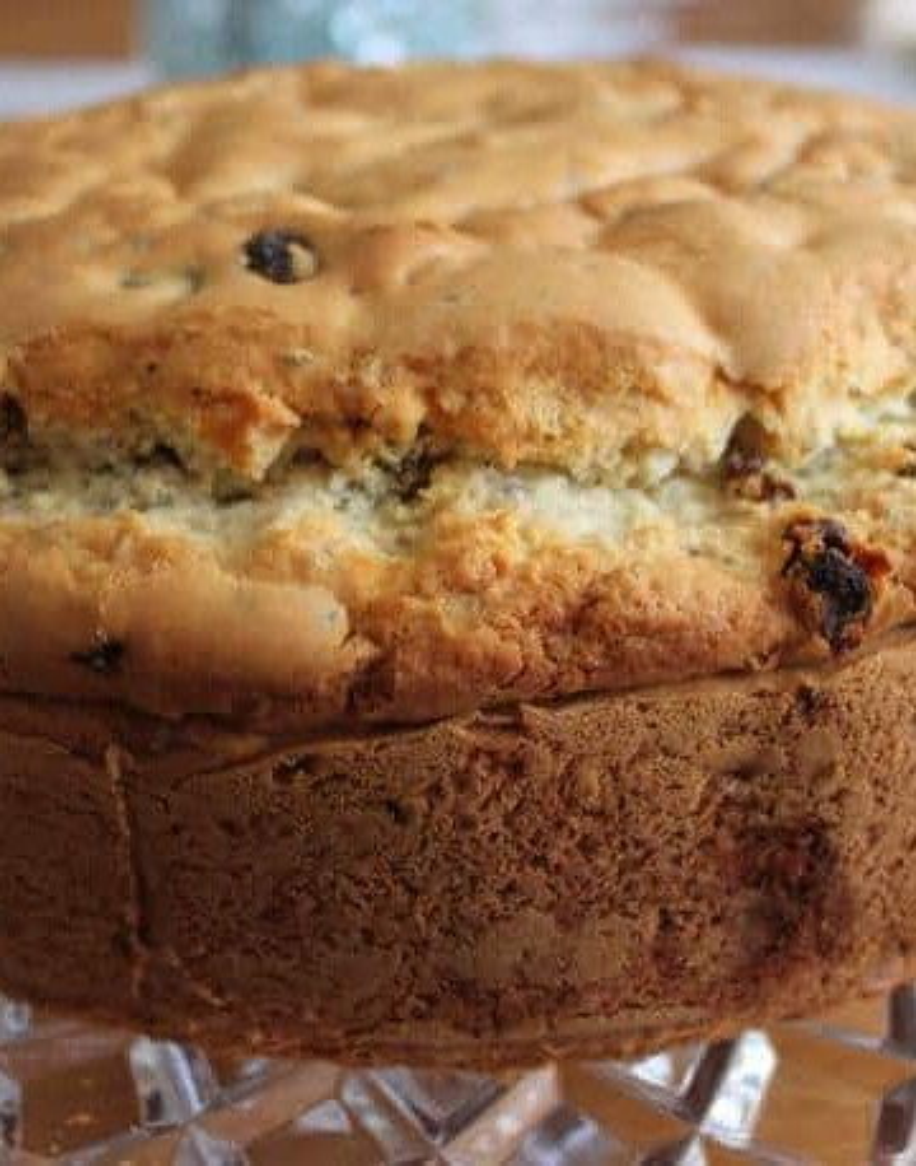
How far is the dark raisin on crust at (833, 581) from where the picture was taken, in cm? 31.7
